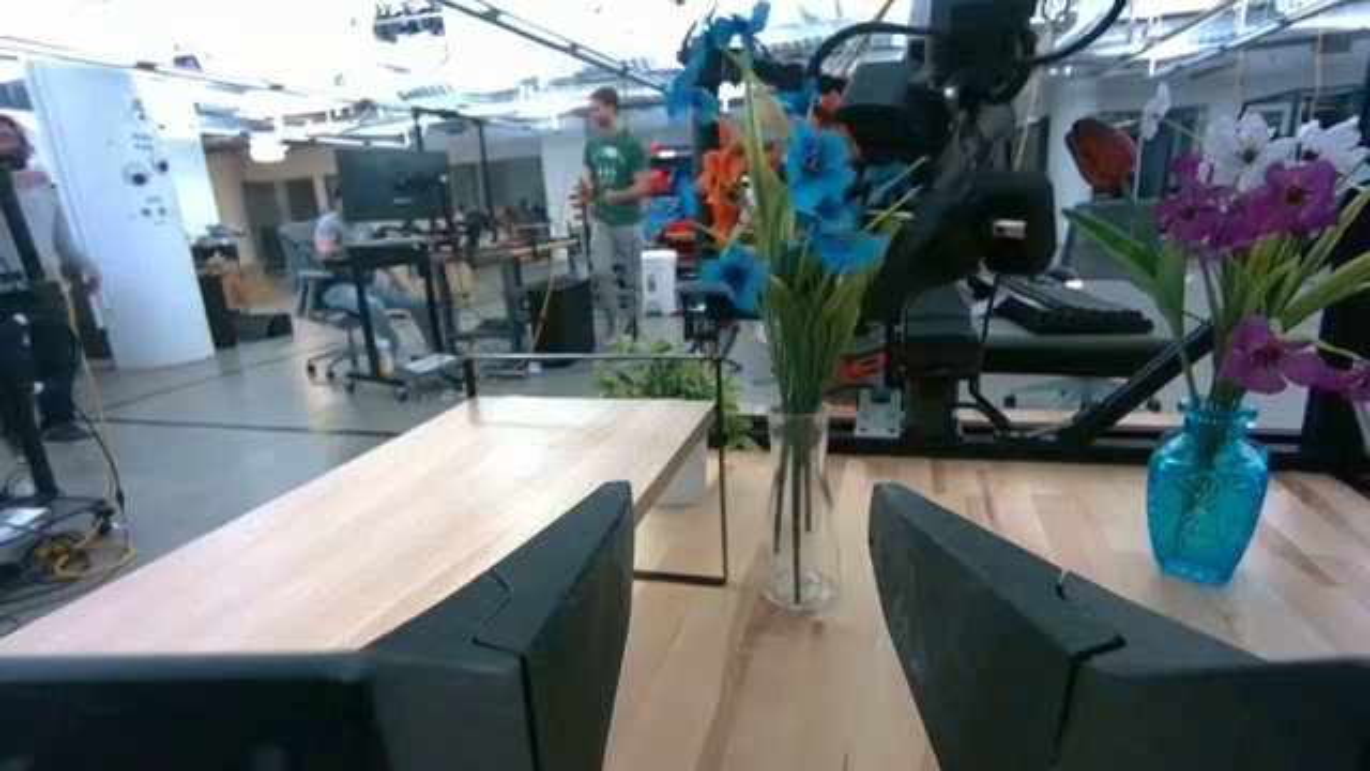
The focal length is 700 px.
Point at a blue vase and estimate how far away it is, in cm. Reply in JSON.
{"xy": [1210, 467], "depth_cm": 48.6}
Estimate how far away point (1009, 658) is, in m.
0.07
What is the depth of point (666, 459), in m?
0.38
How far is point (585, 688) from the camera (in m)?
0.08
